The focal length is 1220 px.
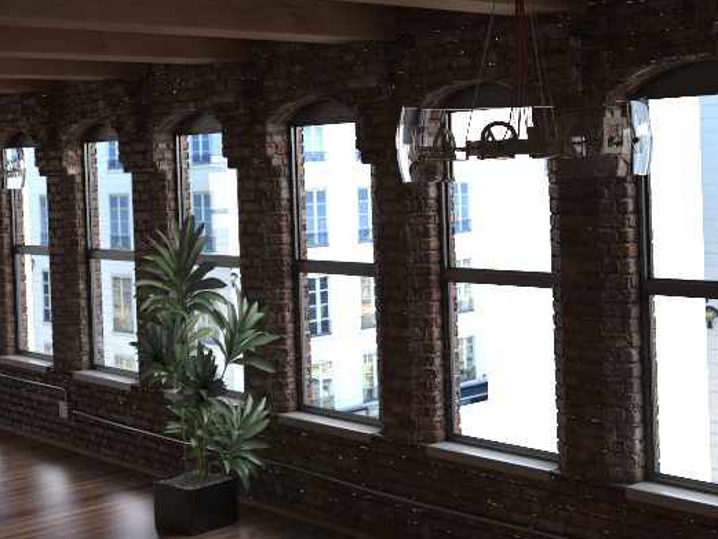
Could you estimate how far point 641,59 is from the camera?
5946 millimetres

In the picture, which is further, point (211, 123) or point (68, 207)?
point (68, 207)

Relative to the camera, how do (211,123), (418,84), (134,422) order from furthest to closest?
(134,422) → (211,123) → (418,84)

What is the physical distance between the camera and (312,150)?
27.4 feet

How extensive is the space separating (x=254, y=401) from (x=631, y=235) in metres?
3.46

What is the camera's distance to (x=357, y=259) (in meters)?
8.07

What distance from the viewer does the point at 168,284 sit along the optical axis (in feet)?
25.9

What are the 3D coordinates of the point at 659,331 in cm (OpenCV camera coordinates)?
(155, 32, 627)

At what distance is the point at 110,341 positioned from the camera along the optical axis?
34.7 feet

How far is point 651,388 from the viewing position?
6332 mm

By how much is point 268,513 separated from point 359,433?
115cm

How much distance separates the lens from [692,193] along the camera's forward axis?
19.9 ft

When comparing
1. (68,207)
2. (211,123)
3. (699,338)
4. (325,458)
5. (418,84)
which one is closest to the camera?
(699,338)

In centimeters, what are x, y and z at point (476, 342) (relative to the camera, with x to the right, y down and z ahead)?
(70, 43, 727)

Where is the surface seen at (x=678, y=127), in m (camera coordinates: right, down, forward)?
(1.62, -0.72, 6.10)

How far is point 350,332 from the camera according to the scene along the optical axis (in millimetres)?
8145

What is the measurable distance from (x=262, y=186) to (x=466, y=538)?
2797 mm

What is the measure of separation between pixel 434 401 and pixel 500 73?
2.06m

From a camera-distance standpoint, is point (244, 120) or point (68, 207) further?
point (68, 207)

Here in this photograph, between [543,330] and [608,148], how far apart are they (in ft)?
11.3

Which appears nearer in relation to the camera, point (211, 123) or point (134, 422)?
point (211, 123)

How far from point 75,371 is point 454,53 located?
534 centimetres

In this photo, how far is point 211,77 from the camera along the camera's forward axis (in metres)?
8.46
